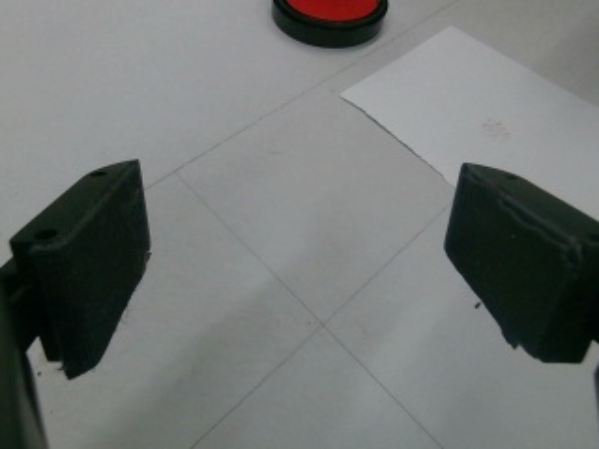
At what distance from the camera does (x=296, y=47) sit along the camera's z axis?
22.9 cm

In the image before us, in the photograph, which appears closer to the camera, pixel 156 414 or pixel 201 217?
pixel 156 414

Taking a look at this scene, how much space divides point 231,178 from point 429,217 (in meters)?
0.086

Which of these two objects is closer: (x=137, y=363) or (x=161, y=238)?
(x=137, y=363)

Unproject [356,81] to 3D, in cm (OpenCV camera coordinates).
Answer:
(3.0, -7.6, 21.8)

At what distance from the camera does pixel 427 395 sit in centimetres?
13.6

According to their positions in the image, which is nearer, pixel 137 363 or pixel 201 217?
pixel 137 363

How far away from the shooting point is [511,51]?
24.6 centimetres

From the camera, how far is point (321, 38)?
0.226 metres

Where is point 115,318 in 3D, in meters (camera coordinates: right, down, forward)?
(-0.040, 0.020, 0.084)

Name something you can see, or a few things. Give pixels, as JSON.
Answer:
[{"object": "disc", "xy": [330, 15]}]

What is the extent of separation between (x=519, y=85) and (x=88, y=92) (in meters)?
0.228

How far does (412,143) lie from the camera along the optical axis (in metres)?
0.198

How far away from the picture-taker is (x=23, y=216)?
153 mm

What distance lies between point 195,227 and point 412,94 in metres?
0.135

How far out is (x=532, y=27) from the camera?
0.262 meters

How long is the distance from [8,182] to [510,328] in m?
0.185

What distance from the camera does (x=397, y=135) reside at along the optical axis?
19.9cm
